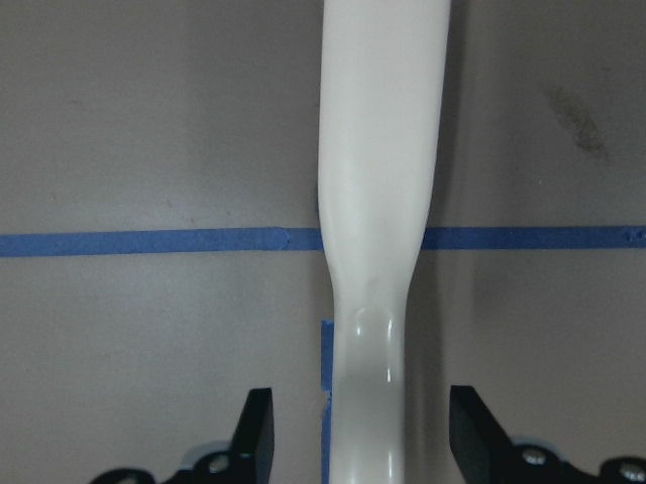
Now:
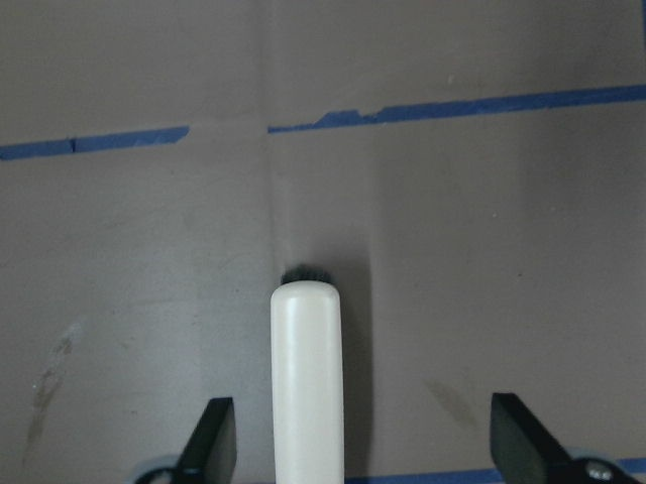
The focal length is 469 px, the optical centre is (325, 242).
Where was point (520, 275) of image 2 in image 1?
out of view
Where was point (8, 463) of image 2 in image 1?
out of view
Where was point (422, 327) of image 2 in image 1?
out of view
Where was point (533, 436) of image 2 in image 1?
on the gripper
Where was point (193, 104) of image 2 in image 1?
out of view
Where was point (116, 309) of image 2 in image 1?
out of view
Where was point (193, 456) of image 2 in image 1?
on the gripper
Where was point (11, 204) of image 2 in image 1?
out of view
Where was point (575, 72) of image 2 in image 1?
out of view
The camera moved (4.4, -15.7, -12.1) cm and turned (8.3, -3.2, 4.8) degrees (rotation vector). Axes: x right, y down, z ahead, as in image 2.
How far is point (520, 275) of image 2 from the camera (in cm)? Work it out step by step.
In image 1: out of view, so can't triangulate
Depth ≈ 31.9 cm
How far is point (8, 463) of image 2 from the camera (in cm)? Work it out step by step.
In image 1: out of view, so can't triangulate
Depth ≈ 33.3 cm
